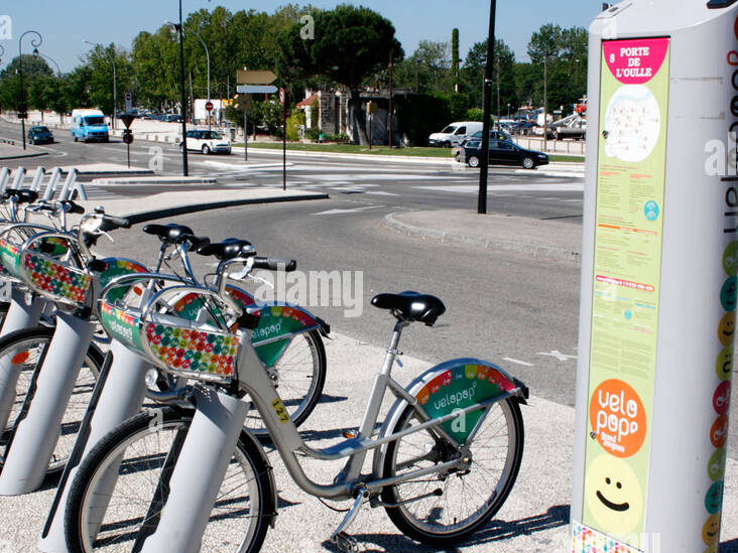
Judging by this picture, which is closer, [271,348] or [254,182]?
[271,348]

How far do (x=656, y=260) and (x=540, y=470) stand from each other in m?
2.18

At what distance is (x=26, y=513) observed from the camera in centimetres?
436

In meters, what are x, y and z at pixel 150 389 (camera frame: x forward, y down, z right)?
(4.65, 0.54, -1.04)

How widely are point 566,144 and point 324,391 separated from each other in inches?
2308

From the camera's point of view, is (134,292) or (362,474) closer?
(362,474)

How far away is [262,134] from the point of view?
7847 centimetres

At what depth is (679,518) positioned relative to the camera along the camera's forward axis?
10.8 feet

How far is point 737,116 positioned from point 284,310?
253cm

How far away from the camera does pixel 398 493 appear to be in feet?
13.4

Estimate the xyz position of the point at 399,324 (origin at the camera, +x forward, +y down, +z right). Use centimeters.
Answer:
(406, 20, 12)

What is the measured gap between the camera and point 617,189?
3.36m

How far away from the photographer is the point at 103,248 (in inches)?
527

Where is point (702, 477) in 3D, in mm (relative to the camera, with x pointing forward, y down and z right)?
(3263, 658, 1082)

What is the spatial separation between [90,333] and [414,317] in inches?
60.2

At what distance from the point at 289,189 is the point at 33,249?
22.6 metres

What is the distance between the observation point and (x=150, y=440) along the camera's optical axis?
3478 millimetres

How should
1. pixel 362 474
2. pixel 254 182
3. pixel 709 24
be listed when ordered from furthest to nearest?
pixel 254 182
pixel 362 474
pixel 709 24

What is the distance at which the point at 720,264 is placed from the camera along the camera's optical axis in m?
3.15

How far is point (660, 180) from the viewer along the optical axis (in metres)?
3.21

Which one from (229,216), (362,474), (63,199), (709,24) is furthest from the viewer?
(229,216)

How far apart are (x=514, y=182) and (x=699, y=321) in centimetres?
2977

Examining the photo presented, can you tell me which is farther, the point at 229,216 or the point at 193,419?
the point at 229,216
